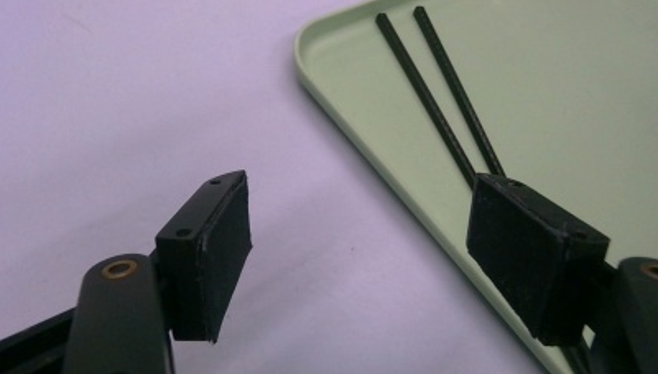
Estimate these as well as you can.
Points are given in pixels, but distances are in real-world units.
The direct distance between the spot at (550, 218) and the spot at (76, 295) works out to 0.160 m.
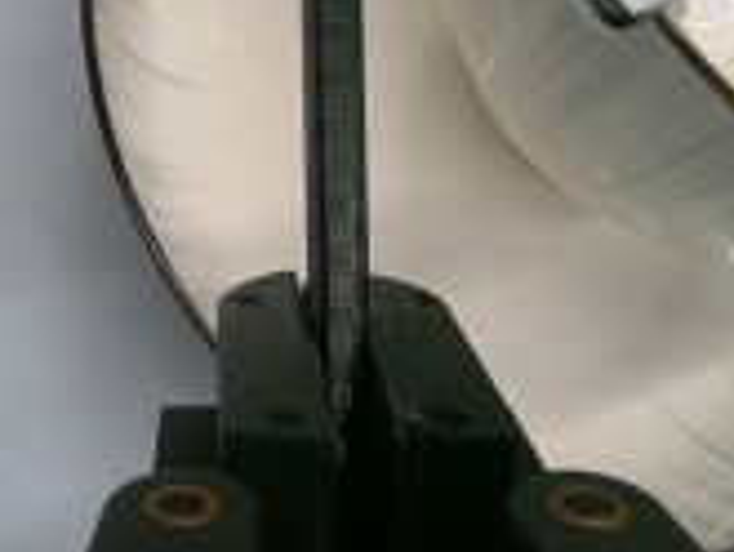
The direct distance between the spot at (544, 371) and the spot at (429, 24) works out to 0.075 m.
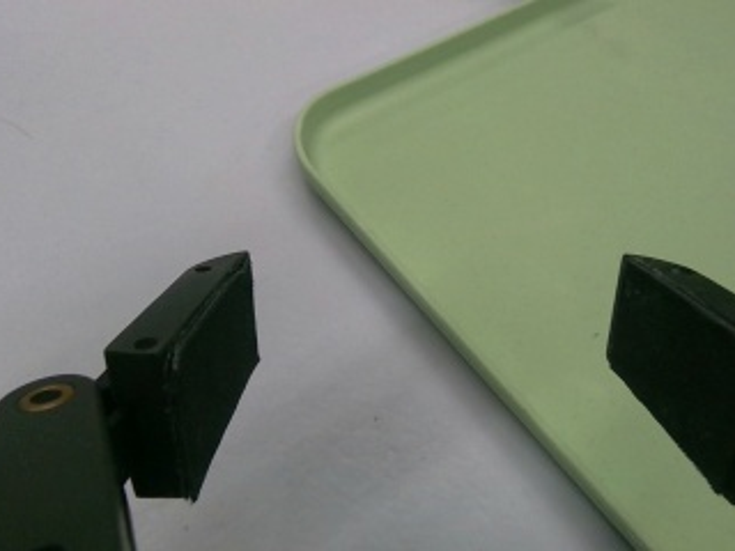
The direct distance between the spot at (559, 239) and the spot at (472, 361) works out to 0.065 m.
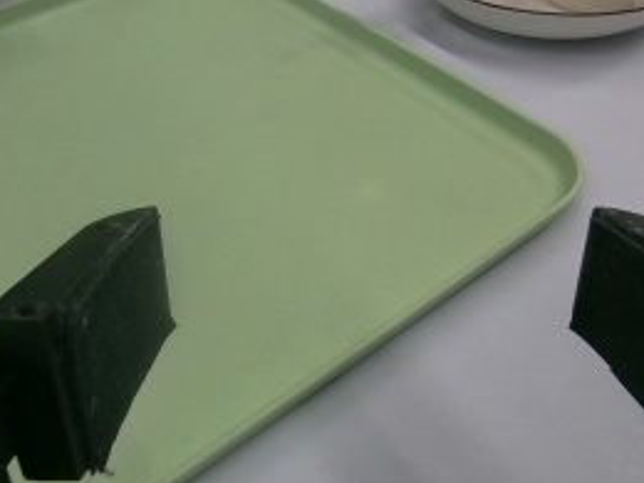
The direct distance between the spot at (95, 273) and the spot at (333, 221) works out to 0.160 m.
